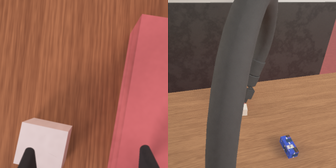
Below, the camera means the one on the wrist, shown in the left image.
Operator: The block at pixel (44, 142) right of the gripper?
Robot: no
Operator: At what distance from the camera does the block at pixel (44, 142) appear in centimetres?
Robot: Around 14.4 cm.
